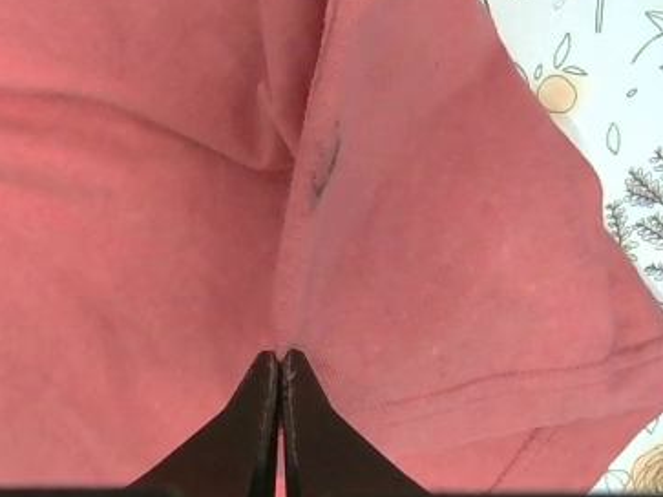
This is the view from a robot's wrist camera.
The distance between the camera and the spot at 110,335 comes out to 23.7 cm.
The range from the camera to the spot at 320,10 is 20.3 cm.
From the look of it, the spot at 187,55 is 21.5 cm from the camera.
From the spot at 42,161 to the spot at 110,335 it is 6.1 cm.
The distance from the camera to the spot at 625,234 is 24.5 cm.
